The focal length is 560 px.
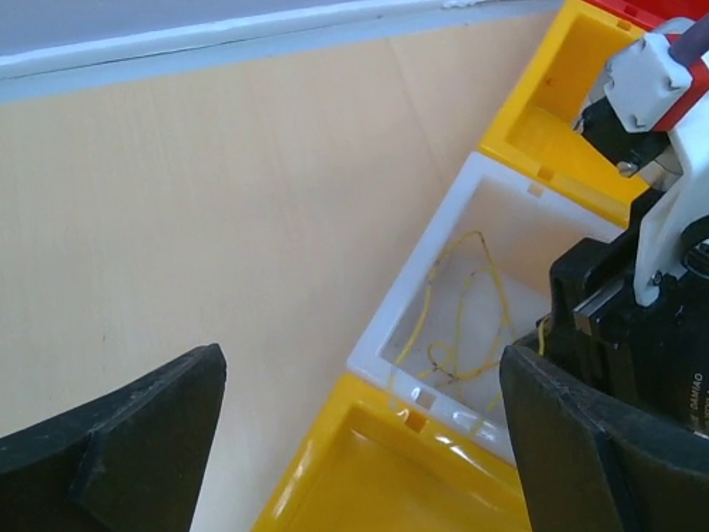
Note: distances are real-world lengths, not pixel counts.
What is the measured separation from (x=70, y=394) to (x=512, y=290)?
246mm

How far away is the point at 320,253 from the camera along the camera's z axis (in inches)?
12.70

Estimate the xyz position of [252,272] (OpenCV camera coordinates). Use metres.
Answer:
(-0.057, 0.004, 0.317)

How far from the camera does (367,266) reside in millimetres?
321

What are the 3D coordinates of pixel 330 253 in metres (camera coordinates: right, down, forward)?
(-0.014, -0.007, 0.323)

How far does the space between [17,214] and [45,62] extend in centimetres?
10.9

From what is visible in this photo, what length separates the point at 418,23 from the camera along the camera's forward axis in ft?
1.310

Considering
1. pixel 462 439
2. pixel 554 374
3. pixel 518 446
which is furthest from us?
pixel 462 439

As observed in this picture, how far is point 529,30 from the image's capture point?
15.59 inches

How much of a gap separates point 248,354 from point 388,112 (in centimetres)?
17.8

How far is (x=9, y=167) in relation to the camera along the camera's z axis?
33.7cm

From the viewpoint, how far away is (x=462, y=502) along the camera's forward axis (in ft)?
0.888

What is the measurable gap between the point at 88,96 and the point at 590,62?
1.011 ft

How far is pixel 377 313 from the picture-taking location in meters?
0.235

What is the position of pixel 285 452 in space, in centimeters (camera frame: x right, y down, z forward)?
(-3.5, 9.5, 28.0)

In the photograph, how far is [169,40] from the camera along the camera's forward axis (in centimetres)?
37.9

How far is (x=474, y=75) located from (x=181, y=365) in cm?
31.6

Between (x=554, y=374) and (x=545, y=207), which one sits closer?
(x=554, y=374)

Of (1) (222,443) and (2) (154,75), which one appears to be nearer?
(1) (222,443)

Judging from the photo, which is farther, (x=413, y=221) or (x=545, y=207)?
(x=413, y=221)

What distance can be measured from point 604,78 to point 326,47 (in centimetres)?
25.7

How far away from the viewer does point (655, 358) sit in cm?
17.4

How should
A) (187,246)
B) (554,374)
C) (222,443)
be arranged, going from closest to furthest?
(554,374) < (222,443) < (187,246)
